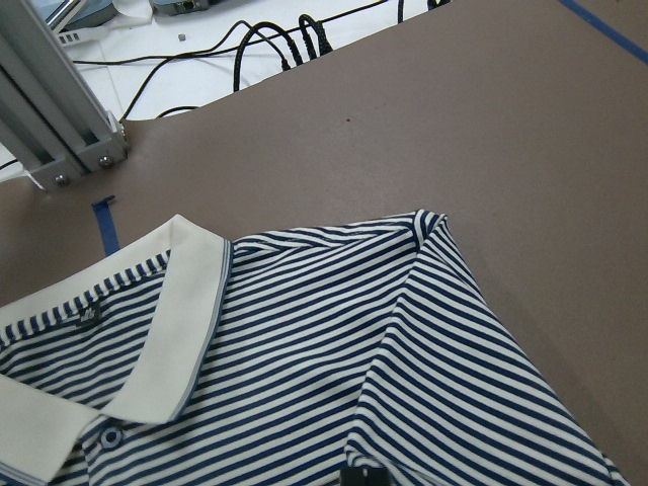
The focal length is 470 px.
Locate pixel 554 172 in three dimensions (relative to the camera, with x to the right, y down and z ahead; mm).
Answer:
(147, -44, 301)

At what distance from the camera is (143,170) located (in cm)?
34.1

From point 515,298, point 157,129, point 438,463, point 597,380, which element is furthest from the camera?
point 157,129

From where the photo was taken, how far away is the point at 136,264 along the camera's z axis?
11.39 inches

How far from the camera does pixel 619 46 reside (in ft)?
1.16

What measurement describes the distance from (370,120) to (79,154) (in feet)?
0.67

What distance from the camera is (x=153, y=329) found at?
10.50 inches

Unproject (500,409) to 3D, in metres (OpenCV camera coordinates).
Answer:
(0.081, 0.078, 0.217)

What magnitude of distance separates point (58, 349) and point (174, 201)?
0.12m

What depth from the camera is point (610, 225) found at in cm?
27.6

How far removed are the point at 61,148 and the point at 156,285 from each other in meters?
0.12

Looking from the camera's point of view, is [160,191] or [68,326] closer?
[68,326]

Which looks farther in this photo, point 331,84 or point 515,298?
point 331,84

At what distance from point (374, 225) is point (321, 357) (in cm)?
8.6

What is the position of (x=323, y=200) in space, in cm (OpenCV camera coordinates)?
(-0.1, -2.7, 31.0)

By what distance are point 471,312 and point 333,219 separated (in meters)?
0.10

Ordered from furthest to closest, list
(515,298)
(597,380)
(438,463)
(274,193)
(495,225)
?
(274,193), (495,225), (515,298), (597,380), (438,463)

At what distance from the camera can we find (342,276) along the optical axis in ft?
0.90

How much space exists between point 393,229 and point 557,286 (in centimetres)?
9.6

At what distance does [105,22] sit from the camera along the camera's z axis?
64.4cm

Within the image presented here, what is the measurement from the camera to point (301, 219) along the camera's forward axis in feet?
1.00

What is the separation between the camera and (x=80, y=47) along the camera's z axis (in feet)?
2.05

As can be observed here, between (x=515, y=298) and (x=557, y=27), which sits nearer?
(x=515, y=298)
